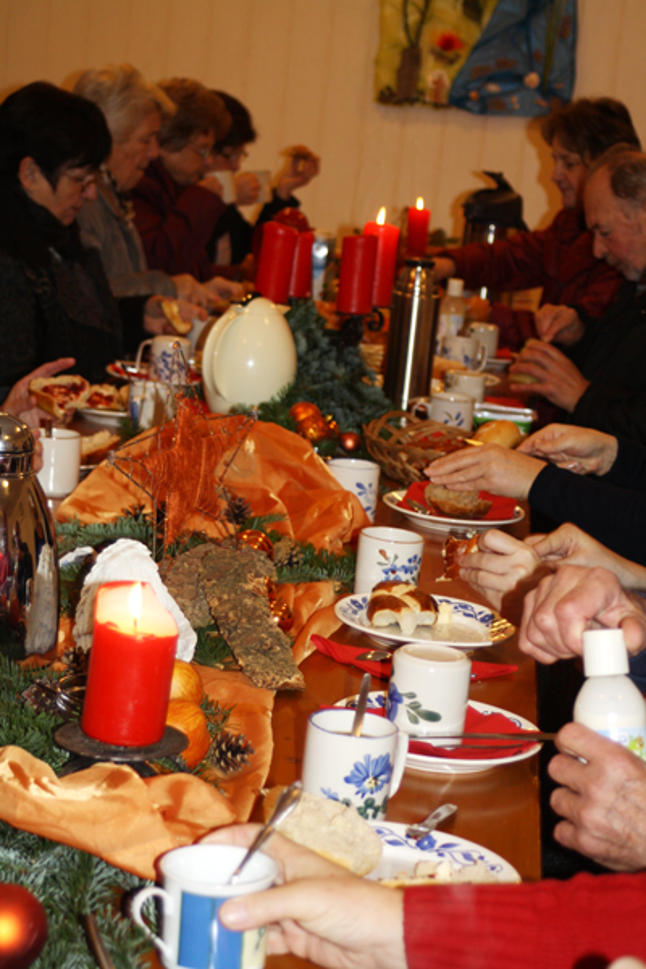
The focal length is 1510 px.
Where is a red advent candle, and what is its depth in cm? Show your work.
Position in the image: (130, 666)
Opposite edges: (125, 745), (134, 582)
Apparent size = √((134 - 125)² + (745 - 582)²) = 163 px
Physical size ≈ 13.1 cm
Depth = focal length · physical size / apparent size = 1510 · 13.1 / 163 = 121.4 cm
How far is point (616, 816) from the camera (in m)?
1.274
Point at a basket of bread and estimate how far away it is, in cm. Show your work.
Position in the image: (425, 441)
Opposite edges: (367, 448), (520, 433)
Apparent size = √((520 - 367)² + (448 - 433)²) = 154 px
Physical size ≈ 24.0 cm
Depth = focal length · physical size / apparent size = 1510 · 24.0 / 154 = 235.3 cm
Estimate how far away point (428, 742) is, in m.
1.390
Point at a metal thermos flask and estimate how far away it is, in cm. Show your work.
Position in the image: (412, 333)
Opposite edges: (404, 409), (419, 259)
Apparent size = √((419 - 404)² + (409 - 259)²) = 151 px
Physical size ≈ 28.7 cm
Depth = focal length · physical size / apparent size = 1510 · 28.7 / 151 = 287.0 cm
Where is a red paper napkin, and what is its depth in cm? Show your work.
Position in the image: (388, 666)
Opposite edges: (318, 651), (514, 672)
Apparent size = √((514 - 318)² + (672 - 651)²) = 197 px
Physical size ≈ 20.6 cm
Depth = focal length · physical size / apparent size = 1510 · 20.6 / 197 = 157.9 cm
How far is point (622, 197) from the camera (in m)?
3.286
